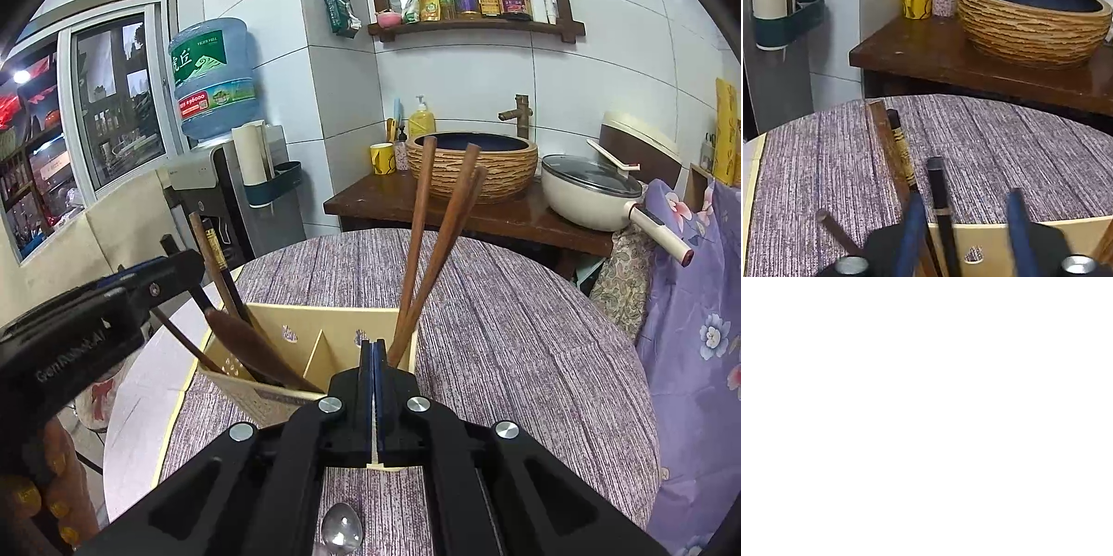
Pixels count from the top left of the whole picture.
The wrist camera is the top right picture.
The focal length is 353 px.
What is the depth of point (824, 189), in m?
0.408
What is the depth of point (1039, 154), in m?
0.519
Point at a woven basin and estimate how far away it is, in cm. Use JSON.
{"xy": [1034, 23], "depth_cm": 68.8}
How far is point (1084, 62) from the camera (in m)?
0.802
